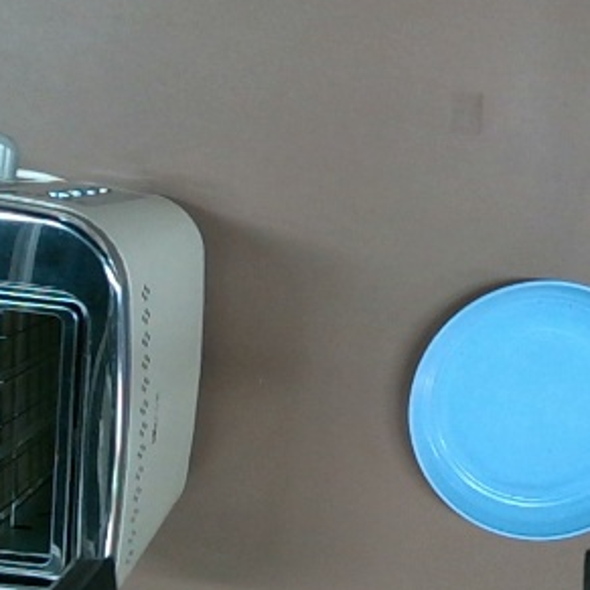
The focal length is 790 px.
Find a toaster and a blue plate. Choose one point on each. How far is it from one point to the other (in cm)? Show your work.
Toaster: at (63, 282), depth ≈ 39.9 cm
Blue plate: at (546, 394), depth ≈ 59.4 cm
Difference across the image ≈ 29.4 cm
Depth difference = 59.4 - 39.9 = 19.5 cm
Total distance = √(difference across the image² + depth difference²) = √(29.4² + 19.5²) = 35.3 cm
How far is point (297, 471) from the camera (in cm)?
60.7
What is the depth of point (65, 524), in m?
0.42
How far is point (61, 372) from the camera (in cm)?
40.9
